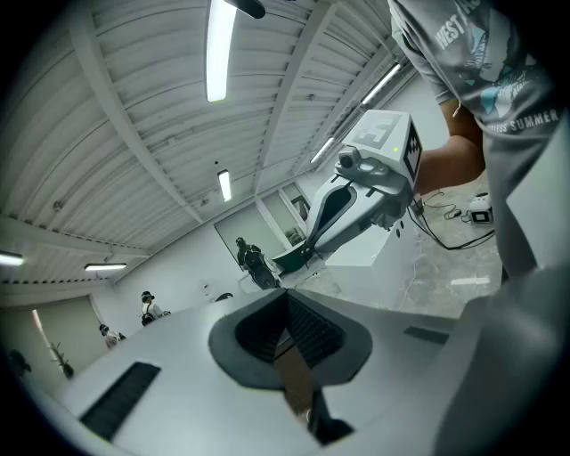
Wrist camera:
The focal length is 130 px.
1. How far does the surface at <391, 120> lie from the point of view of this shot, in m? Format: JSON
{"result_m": 0.116}
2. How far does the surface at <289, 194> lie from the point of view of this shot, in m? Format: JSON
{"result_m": 5.091}
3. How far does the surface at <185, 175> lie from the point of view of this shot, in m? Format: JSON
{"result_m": 1.848}
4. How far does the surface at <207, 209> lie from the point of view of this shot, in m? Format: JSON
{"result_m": 3.431}
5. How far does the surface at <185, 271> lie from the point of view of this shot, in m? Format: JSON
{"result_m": 3.223}
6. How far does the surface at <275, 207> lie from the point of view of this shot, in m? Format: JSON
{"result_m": 4.758}
